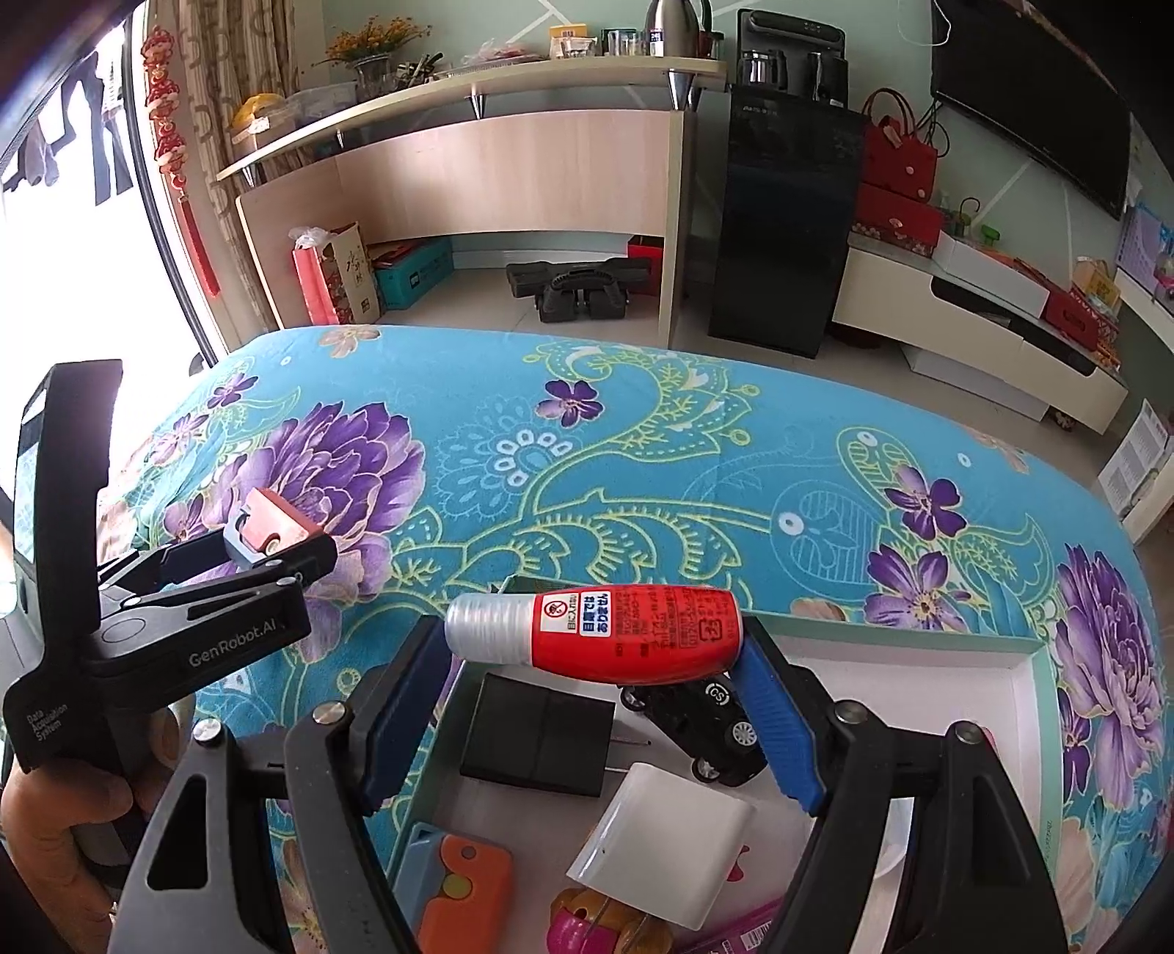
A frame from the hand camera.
### If an opening were sized for the box near (422, 266) but the red bottle near (637, 634) needed to pass through, would it be too narrow or too wide?
1: too wide
2: too narrow
1

### Which one is the better candidate to be covered up by placing the other over it, the box near (422, 266) or the red bottle near (637, 634)?
1: the box
2: the red bottle
2

